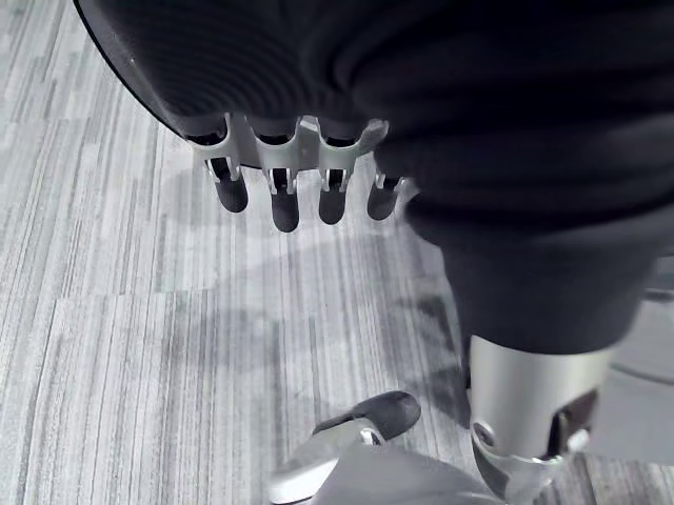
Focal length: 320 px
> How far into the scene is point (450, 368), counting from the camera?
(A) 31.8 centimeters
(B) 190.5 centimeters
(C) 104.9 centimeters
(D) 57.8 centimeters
D
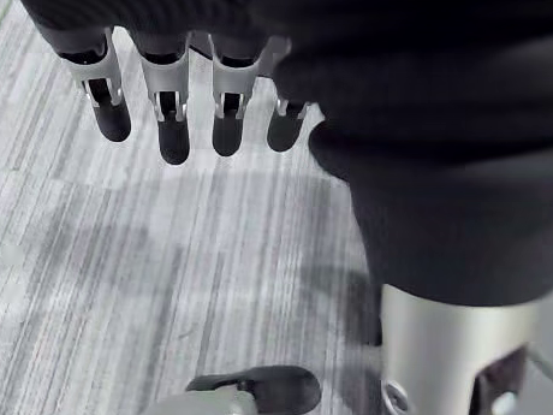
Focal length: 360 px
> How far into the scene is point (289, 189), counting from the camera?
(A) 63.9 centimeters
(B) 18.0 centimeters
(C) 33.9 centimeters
A
